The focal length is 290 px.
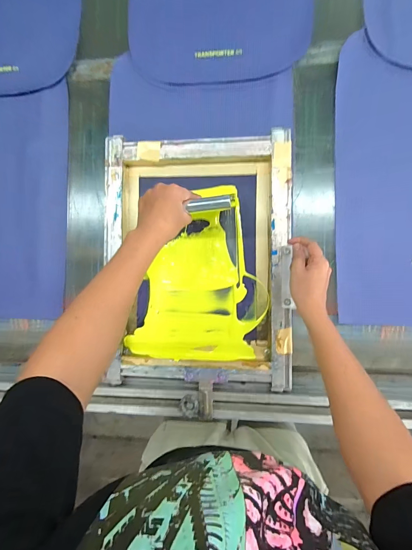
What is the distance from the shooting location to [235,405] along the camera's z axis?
22.87 inches

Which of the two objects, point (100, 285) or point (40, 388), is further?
point (100, 285)

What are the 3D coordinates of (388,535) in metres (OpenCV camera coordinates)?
(0.186, 0.266, 0.300)

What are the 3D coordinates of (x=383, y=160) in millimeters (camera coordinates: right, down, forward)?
(404, -262, 666)

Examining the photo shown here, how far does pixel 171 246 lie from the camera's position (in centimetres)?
61.4

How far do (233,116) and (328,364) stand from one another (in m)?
0.547

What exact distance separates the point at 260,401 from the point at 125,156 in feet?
1.841

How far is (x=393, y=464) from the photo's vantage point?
1.093 ft

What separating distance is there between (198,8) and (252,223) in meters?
0.481

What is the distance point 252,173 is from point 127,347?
0.444 metres

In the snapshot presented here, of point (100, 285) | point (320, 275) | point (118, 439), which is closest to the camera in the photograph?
point (100, 285)

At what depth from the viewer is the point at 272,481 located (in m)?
0.328

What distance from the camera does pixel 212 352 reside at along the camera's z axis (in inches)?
23.67

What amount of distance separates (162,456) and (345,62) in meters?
0.882

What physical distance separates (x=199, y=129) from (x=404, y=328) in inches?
23.92

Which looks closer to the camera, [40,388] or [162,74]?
[40,388]

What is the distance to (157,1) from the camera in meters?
0.615

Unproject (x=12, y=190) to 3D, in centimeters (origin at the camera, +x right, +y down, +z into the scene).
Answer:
(-44.0, -19.3, 66.7)

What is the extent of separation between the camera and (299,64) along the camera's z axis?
1.972 ft

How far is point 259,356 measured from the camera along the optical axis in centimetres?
59.1

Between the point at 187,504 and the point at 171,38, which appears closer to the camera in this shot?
the point at 187,504

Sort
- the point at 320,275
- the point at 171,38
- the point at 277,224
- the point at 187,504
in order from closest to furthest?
the point at 187,504 < the point at 320,275 < the point at 277,224 < the point at 171,38

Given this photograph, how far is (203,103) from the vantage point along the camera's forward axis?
25.97 inches
